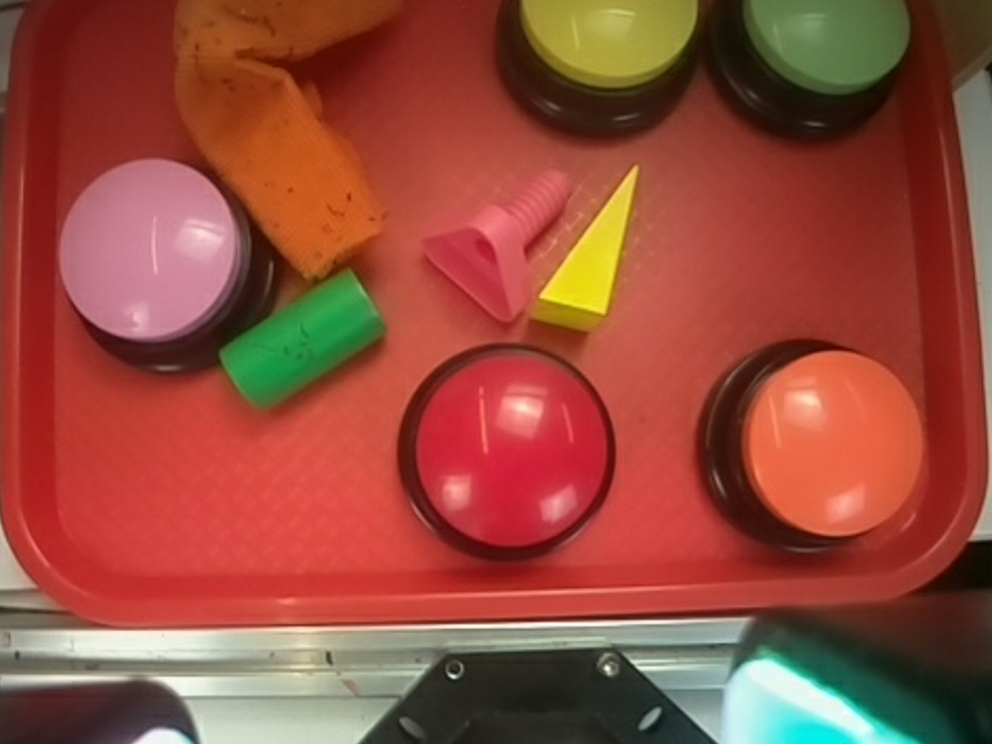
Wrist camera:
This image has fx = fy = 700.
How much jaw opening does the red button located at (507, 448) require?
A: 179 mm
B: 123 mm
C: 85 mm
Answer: C
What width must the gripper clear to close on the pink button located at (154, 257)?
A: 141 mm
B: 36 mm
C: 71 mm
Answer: C
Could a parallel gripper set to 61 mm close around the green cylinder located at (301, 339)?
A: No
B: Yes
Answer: B
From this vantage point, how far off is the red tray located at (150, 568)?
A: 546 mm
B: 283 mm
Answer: B
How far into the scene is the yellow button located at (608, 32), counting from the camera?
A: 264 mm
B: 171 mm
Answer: A
